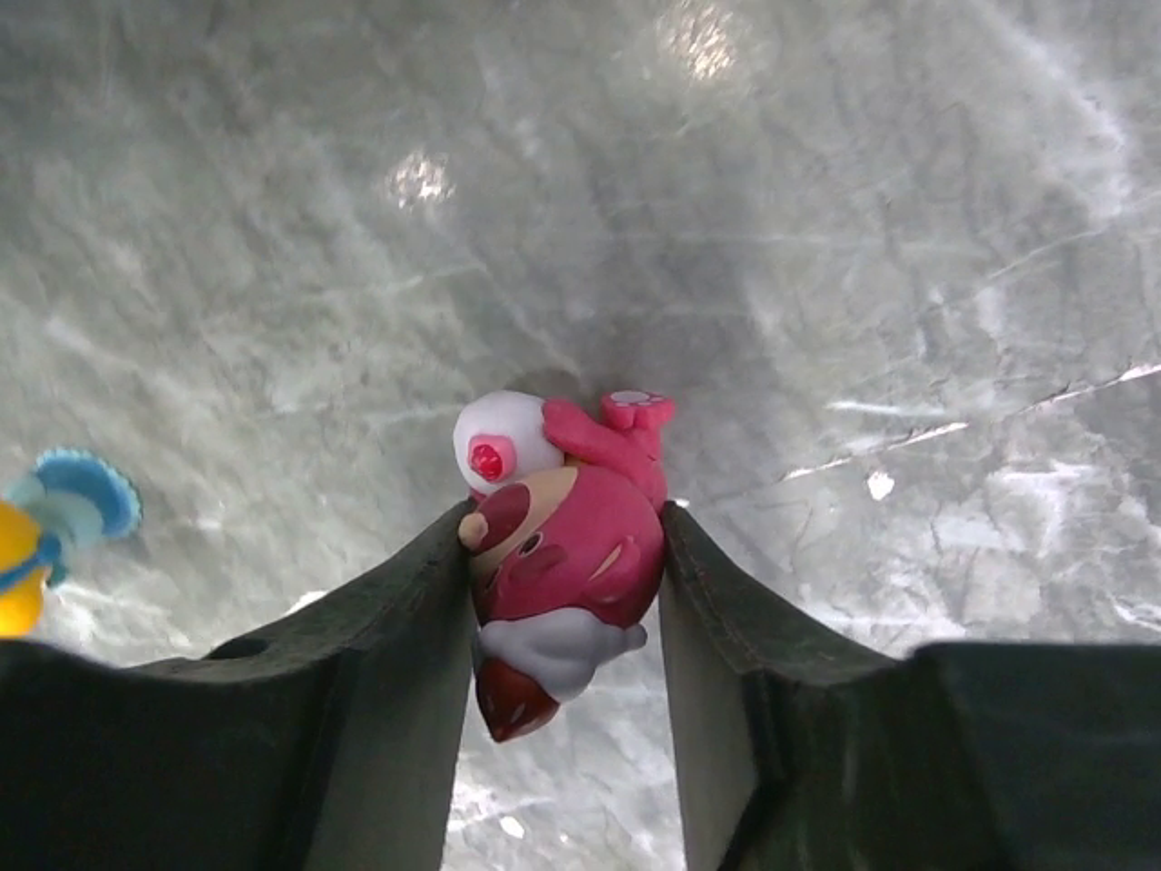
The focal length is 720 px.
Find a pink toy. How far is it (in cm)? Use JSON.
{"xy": [563, 536], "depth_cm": 11.9}
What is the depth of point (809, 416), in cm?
15.5
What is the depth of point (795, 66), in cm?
13.1
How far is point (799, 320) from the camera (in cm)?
14.8
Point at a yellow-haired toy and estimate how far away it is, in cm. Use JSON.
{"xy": [75, 503], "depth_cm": 16.4}
